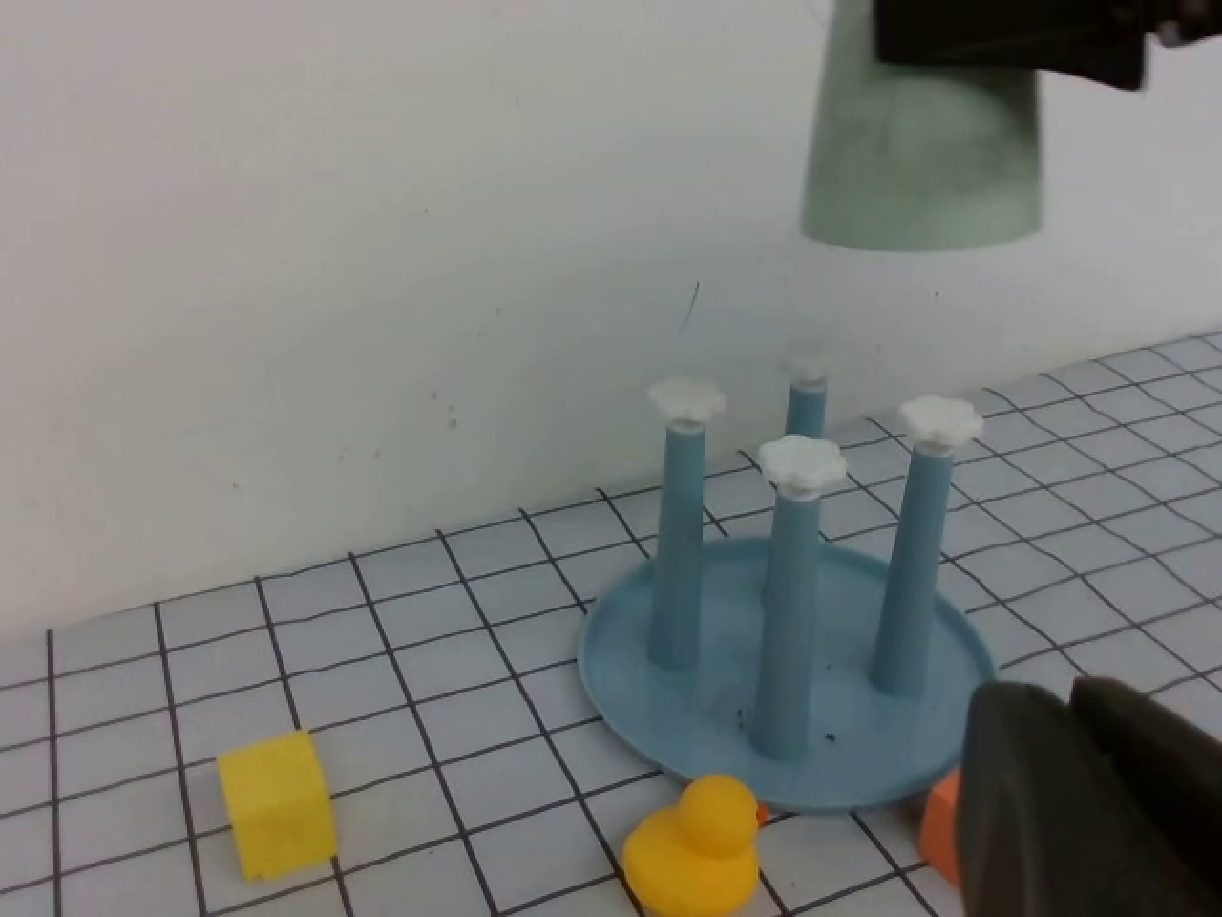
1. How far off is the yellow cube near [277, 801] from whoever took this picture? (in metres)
approx. 0.434 metres
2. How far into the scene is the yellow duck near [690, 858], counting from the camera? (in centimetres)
approx. 42.6 centimetres
